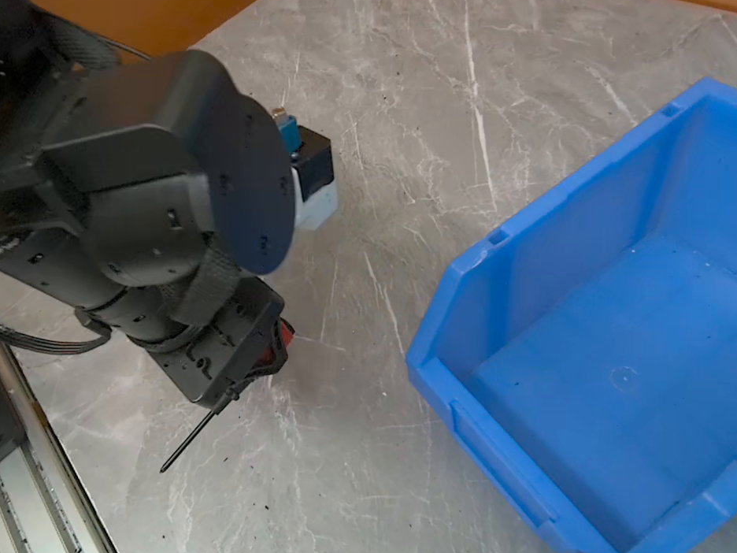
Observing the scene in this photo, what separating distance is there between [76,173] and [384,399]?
0.876 feet

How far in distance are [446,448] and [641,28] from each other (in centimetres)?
46.2

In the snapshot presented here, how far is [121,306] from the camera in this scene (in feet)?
0.729

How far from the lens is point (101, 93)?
15.1 cm

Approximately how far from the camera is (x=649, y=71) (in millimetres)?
536

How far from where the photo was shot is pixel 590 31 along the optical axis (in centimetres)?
58.4

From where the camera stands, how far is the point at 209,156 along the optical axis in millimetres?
150

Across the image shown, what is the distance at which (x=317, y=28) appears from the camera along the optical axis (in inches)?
26.69

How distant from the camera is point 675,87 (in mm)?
519

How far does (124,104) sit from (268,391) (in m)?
0.275

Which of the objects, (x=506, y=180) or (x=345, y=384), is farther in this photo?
(x=506, y=180)

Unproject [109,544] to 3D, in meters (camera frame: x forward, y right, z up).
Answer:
(0.339, -0.178, -0.172)

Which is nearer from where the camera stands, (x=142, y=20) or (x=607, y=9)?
(x=607, y=9)

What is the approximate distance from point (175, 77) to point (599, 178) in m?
0.257

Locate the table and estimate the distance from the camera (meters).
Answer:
(336, 520), 0.330 meters

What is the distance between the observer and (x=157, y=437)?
375 mm

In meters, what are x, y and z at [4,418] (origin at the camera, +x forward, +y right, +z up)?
(0.390, -0.295, -0.108)

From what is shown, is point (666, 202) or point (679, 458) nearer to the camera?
point (679, 458)
